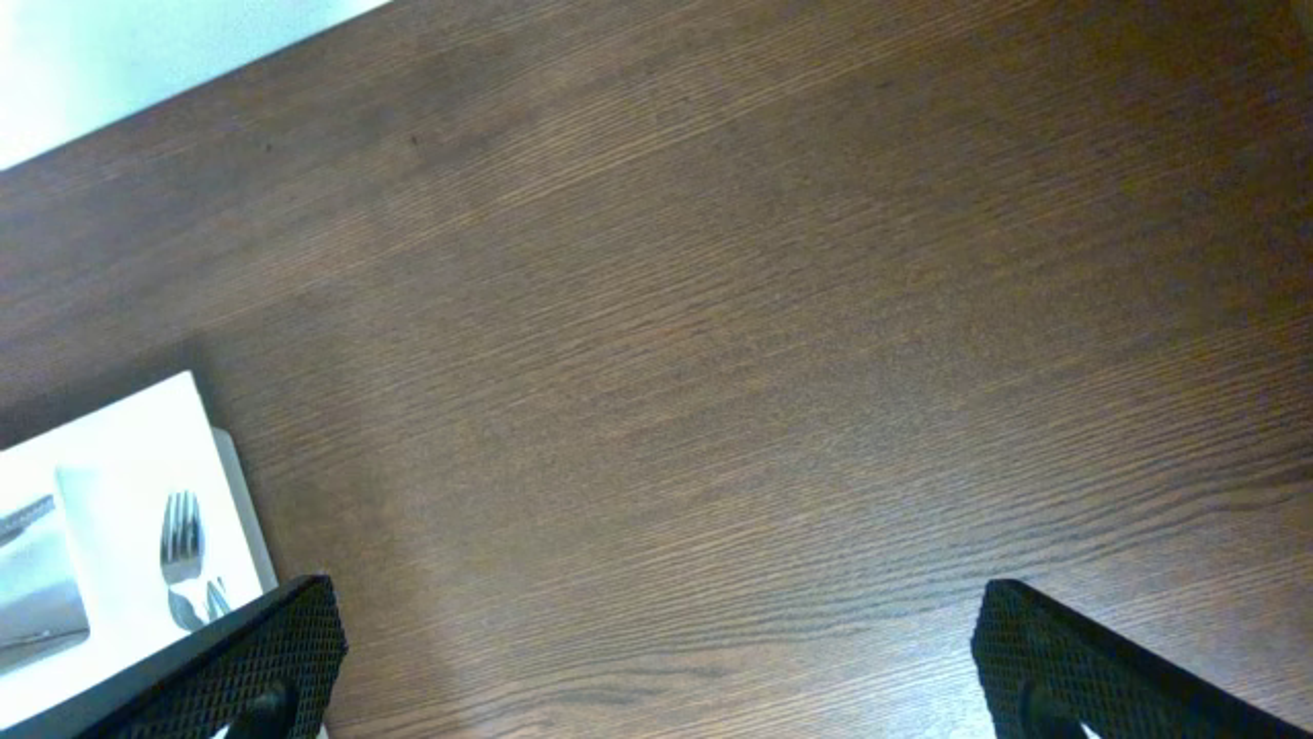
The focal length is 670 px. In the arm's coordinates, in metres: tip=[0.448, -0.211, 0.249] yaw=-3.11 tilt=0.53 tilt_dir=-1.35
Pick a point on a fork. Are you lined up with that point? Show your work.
Fork: at (185, 532)
Spot straight below the gripper: (708, 479)
Gap right in the picture: about -0.284 m
Gap up in the picture: about -0.031 m
Picture right, in the arm's axes = (cos(yaw), sin(yaw)) = (cos(-3.11), sin(-3.11)) = (-1.000, -0.032)
Picture up, in the arm's axes = (-sin(yaw), cos(yaw)) = (0.032, -1.000)
Move = gap right * picture right + gap up * picture up = -0.284 * (-1.000, -0.032) + (-0.031) * (0.032, -1.000) = (0.283, 0.040) m
Target = tip + move = (0.448, -0.211) + (0.283, 0.040) = (0.731, -0.171) m
Distance to move = sqrt(0.283^2 + 0.040^2) = 0.286 m
Lined up (within 0.02 m)? 0.286 >= 0.02, so no
